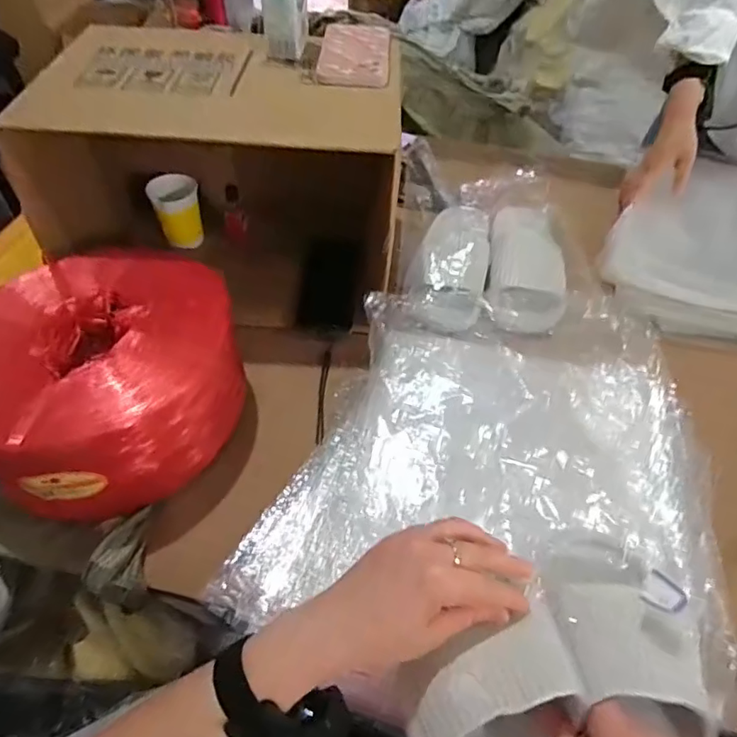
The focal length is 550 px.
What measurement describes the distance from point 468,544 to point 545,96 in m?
2.73

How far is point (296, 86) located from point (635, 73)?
2.06 metres

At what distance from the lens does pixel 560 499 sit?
403 millimetres

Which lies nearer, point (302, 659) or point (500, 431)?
point (302, 659)

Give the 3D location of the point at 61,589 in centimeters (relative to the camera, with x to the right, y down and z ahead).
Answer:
(-35.6, 26.0, 61.6)

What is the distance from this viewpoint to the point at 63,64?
2.210ft

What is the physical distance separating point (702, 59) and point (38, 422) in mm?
1022

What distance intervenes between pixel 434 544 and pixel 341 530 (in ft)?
0.52

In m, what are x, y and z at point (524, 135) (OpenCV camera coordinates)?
(0.384, -0.554, 1.426)

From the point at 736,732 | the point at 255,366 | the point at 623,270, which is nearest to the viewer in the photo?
the point at 736,732

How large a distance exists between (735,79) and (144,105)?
975 millimetres

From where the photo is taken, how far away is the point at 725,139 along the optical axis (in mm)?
1051

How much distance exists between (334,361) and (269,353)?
84 millimetres

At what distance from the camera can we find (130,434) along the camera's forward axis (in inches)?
19.48

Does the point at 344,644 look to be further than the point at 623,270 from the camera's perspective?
No

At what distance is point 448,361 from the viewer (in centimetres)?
61.7

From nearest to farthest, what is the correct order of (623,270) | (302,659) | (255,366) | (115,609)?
(302,659), (115,609), (255,366), (623,270)

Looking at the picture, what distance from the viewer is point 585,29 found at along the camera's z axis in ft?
7.44

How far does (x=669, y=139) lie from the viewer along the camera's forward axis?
0.92 m

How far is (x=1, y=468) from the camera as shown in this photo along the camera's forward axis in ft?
1.58

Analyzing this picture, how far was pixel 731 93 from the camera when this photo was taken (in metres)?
1.02

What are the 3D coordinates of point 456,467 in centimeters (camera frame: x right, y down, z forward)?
(8.6, 10.0, 52.7)
